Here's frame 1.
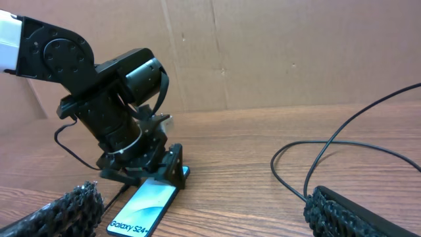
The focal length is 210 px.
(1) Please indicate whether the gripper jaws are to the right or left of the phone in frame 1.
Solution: right
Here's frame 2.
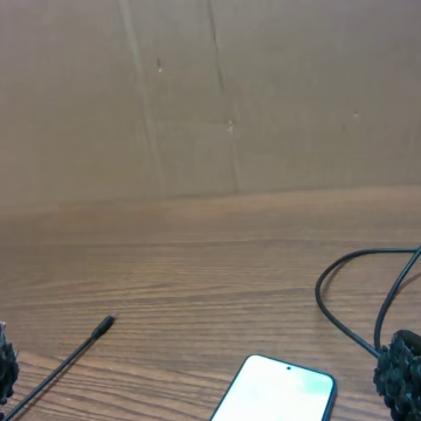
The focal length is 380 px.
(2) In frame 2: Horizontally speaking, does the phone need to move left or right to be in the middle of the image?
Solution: left
